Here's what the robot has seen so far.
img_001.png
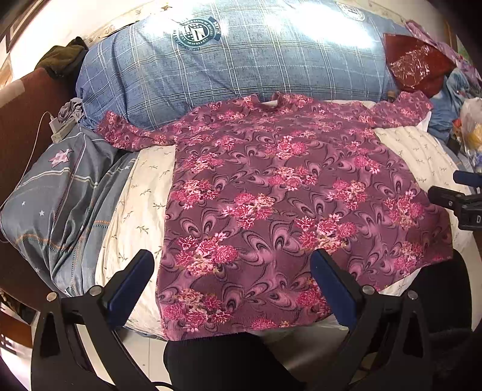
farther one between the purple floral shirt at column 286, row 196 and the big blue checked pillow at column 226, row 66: The big blue checked pillow
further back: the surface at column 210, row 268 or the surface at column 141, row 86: The surface at column 141, row 86
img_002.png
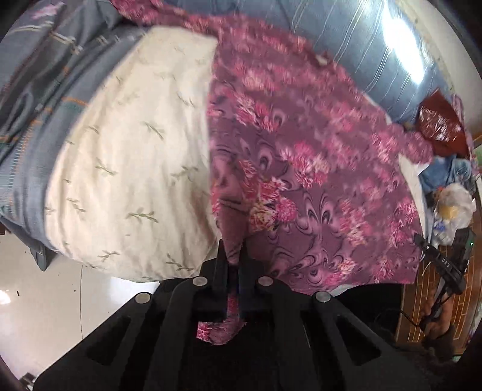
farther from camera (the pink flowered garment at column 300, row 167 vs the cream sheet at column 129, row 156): The pink flowered garment
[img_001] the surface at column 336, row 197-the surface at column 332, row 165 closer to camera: The surface at column 336, row 197
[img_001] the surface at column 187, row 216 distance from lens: 246 millimetres
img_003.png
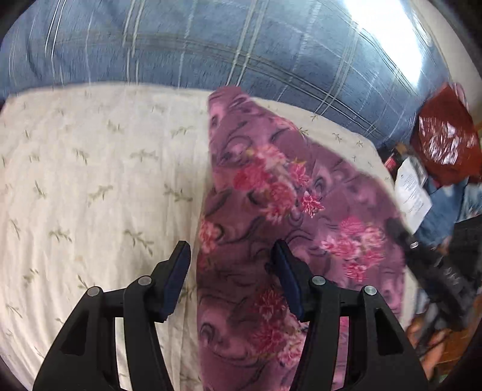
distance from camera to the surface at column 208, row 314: 95 millimetres
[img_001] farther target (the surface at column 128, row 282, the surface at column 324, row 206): The surface at column 324, row 206
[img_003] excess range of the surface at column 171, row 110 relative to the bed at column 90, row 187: 66 millimetres
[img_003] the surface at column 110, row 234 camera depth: 111 millimetres
